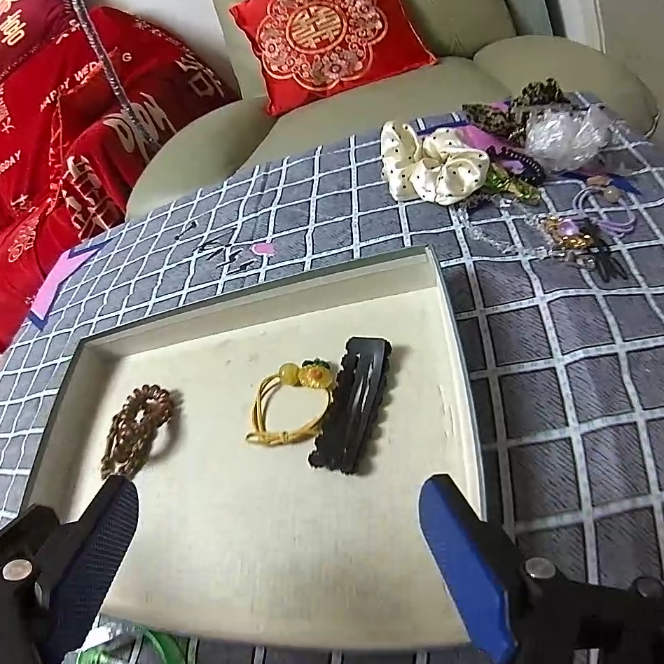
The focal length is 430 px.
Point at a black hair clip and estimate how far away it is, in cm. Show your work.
Location: (360, 382)
Edge pixels: (332, 397), (377, 412)
Size in the image = sqrt((377 - 332)^2 + (412 - 397)^2) = 47 px
True size ≈ 2.6 cm
Depth = focal length * true size / size in the image = 430 * 2.6 / 47 = 23.8 cm
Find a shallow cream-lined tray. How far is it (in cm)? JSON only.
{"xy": [255, 546], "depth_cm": 21.2}
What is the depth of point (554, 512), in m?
0.159
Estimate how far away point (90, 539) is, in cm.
8.5
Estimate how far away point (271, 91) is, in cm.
86.1
